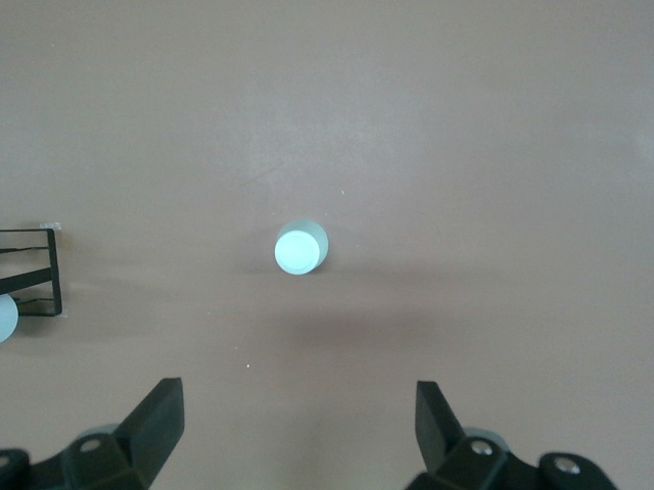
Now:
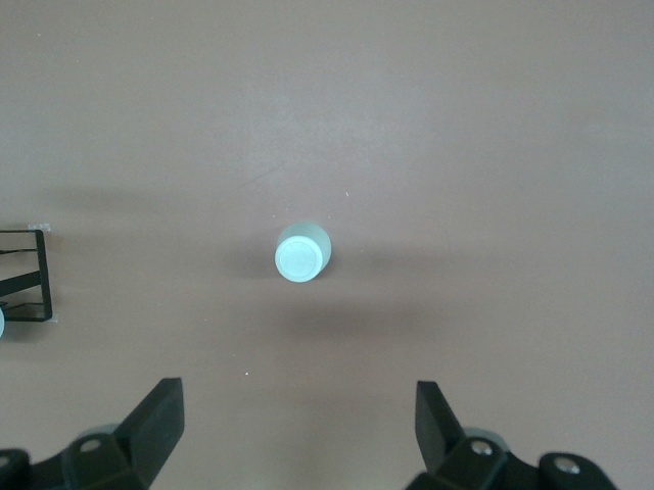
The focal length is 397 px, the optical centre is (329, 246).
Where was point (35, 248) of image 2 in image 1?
[46, 246]
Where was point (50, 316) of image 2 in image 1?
[60, 312]
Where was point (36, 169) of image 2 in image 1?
[48, 171]
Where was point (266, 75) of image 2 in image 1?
[265, 80]
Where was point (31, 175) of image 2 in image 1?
[43, 176]
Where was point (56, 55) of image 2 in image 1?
[69, 64]
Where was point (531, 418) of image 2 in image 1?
[524, 408]
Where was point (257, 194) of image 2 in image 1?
[257, 193]
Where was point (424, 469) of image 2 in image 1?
on the gripper
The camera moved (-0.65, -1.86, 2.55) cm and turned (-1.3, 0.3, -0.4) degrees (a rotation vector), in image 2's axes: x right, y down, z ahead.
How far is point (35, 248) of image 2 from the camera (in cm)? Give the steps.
Match in image 1: (46, 246)
Lens distortion: small
Corrected for the turn = (46, 246) rotated by (1.3, -0.3, 0.4) degrees = (43, 235)
Parallax in y = 235 − 248 = -13 px
Pixels from centre = 235 − 246 = -11 px
Depth = (focal length × move down − pixels from centre × move ahead) / parallax = (397 × (-1.86) − (-11) × 2.55) / (-13) = (-738.42 − (-28.05)) / (-13) = -710.37 / (-13) = 54.6 cm
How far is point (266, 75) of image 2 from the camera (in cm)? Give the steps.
Match in image 1: (265, 80)
Lens distortion: small
Corrected for the turn = (265, 80) rotated by (1.3, -0.3, 0.4) degrees = (263, 69)
Parallax in y = 69 − 75 = -6 px, too small to triangulate
Depth by eye ≈ 51.5 cm
